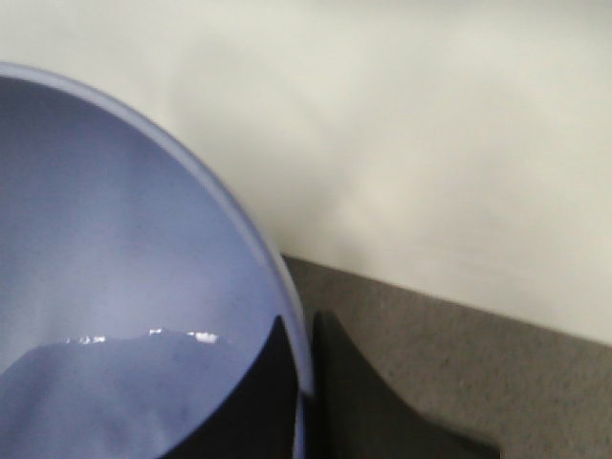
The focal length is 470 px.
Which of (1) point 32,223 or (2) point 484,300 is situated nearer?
(1) point 32,223

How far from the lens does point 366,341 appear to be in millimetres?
373

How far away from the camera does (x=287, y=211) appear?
40.7 centimetres

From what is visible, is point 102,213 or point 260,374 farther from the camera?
point 102,213

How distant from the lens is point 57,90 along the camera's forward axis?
0.128m

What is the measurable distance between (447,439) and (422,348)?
12.50 inches

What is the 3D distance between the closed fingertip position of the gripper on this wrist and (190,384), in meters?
0.056

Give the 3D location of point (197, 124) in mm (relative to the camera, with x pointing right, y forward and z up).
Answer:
(-89, 370, 75)

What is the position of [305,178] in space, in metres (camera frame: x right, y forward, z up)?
(-0.003, 0.374, 0.033)

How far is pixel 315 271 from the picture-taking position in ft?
1.400

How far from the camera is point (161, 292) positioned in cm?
15.8

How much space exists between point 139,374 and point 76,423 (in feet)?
0.079

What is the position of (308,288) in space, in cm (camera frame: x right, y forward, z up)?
(-0.1, 41.4, -6.1)

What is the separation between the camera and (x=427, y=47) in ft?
0.897

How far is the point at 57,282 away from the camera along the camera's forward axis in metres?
0.160

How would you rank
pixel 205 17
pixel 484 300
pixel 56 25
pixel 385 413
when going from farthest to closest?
pixel 484 300
pixel 56 25
pixel 205 17
pixel 385 413

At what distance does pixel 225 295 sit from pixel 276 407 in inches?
3.18

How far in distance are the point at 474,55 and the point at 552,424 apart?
0.820ft

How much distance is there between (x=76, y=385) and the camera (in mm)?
157

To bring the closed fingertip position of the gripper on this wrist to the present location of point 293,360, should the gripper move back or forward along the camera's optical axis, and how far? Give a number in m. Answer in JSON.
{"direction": "back", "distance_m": 0.028}

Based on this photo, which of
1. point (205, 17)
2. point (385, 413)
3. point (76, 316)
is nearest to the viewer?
point (385, 413)

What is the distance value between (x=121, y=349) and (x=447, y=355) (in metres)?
0.270

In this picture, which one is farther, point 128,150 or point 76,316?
point 76,316

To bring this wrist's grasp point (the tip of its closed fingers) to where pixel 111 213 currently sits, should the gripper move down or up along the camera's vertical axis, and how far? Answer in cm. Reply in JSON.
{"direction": "up", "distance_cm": 3.4}

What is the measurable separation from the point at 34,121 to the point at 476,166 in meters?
0.265

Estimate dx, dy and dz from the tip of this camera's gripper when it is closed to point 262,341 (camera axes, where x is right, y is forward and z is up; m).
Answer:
(-0.015, 0.027, -0.006)

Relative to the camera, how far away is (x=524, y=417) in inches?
12.86
